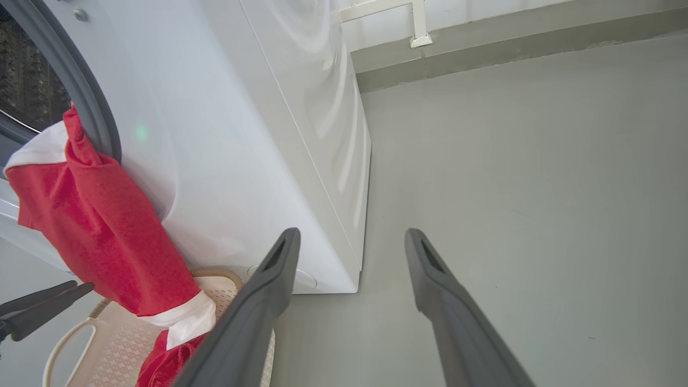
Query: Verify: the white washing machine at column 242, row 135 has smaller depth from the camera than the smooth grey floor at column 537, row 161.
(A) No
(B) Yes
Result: B
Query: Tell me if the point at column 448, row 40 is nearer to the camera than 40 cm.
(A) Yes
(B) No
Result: B
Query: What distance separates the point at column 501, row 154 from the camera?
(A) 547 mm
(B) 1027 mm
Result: A
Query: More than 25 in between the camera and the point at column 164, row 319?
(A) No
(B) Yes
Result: A
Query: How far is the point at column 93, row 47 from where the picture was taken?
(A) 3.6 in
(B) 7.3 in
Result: B
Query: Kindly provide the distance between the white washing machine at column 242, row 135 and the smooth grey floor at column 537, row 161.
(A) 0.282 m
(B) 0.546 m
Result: B
